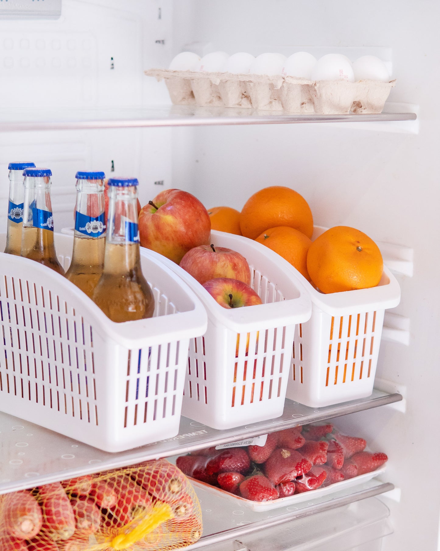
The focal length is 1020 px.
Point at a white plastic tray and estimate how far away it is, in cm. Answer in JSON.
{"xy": [291, 498], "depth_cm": 111.9}
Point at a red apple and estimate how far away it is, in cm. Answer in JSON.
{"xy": [174, 224], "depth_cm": 110.7}
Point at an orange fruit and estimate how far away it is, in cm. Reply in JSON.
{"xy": [344, 261], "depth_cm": 109.5}
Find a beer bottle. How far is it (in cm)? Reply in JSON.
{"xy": [122, 258], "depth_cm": 97.2}
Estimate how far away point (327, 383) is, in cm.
110.9
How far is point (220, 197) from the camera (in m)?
1.396
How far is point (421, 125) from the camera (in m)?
1.133
